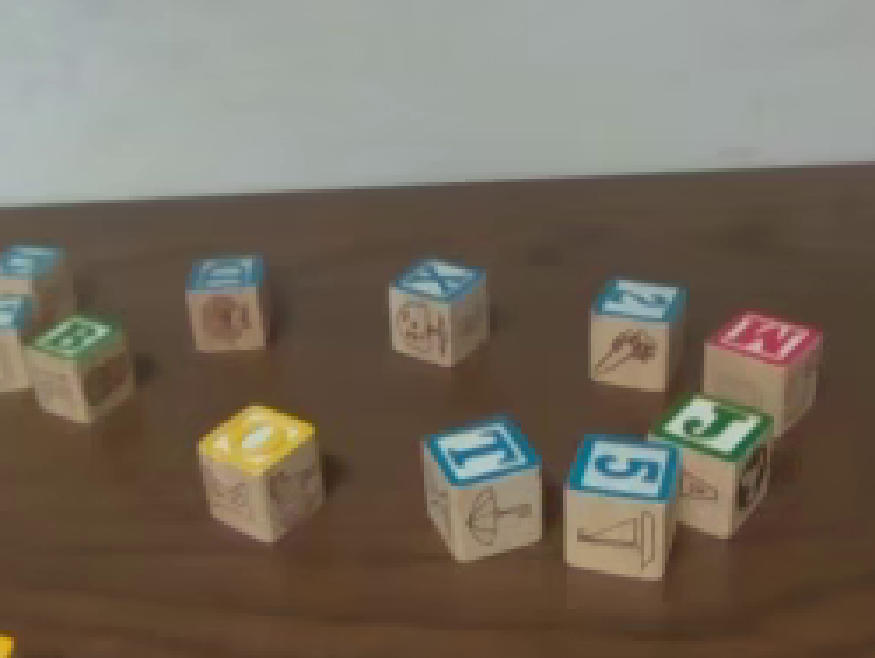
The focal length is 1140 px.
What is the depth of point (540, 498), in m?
0.355
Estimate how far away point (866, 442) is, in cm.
39.3
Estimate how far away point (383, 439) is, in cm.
42.4
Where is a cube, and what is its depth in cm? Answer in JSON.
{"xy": [621, 484], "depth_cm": 33.7}
